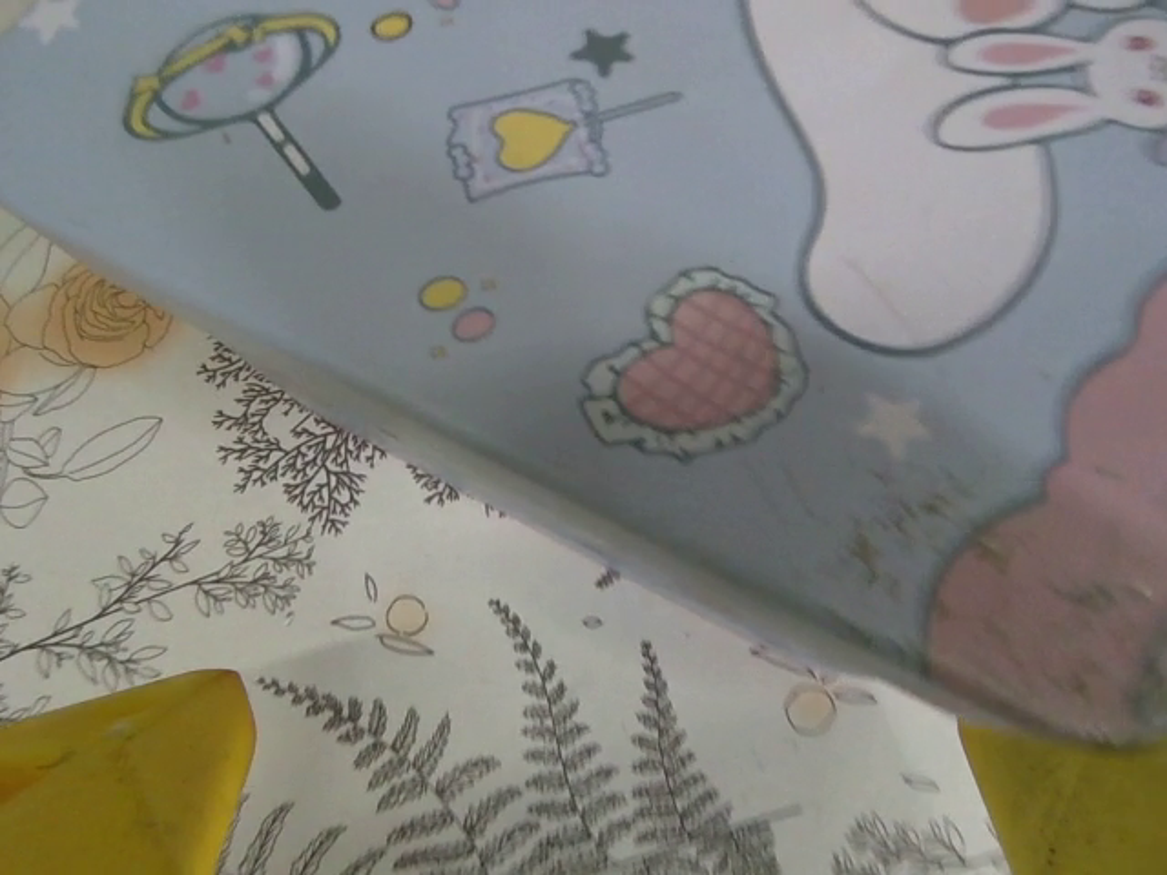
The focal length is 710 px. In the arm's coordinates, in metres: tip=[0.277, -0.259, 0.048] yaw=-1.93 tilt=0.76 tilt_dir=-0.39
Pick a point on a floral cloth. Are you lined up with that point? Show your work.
Floral cloth: at (480, 702)
Where the gripper would land if lowered vertically: (598, 690)
Error right in the image ≈ -0.021 m
Error up in the image ≈ -0.001 m
Image right, in the arm's axes = (cos(yaw), sin(yaw)) = (cos(-1.93), sin(-1.93)) = (-0.352, -0.936)
Image up, in the arm's axes = (-sin(yaw), cos(yaw)) = (0.936, -0.352)
Move = error right * image right + error up * image up = -0.021 * (-0.352, -0.936) + (-0.001) * (0.936, -0.352) = (0.006, 0.020) m
Goal = tip + move = (0.277, -0.259) + (0.006, 0.020) = (0.283, -0.239) m
Distance to move = sqrt(0.006^2 + 0.020^2) = 0.021 m
Lined up (within 0.02 m)? 0.021 >= 0.02, so no
